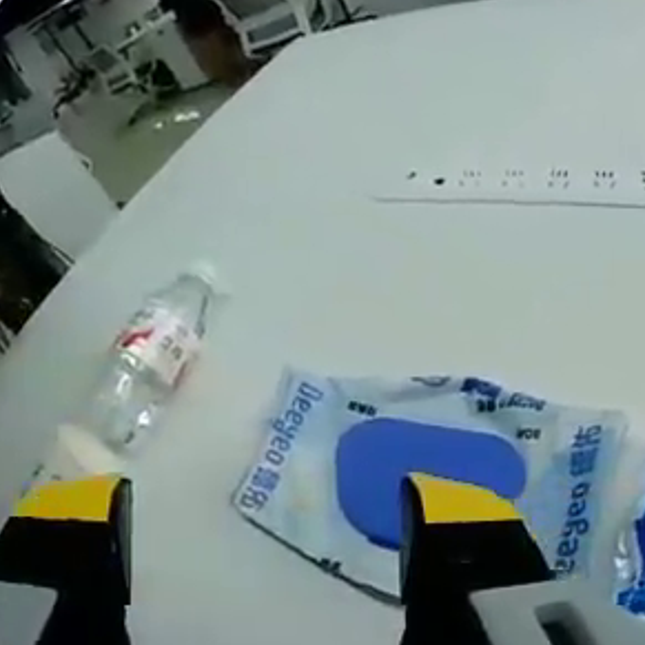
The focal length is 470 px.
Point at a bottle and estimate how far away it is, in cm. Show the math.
Pixel: (154, 342)
Opposite edges: (116, 337), (183, 377)
Size in the image = sqrt((183 - 116)**2 + (377 - 337)**2) = 78 px
True size ~ 6.3 cm
Depth = focal length * true size / size in the image = 470 * 6.3 / 78 = 38.0 cm
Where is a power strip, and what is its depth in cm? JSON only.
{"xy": [539, 180], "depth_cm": 34.2}
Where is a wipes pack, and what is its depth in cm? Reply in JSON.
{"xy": [428, 462], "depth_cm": 22.5}
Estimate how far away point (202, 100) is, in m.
3.905
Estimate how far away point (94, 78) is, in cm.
457.3
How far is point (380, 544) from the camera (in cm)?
20.7
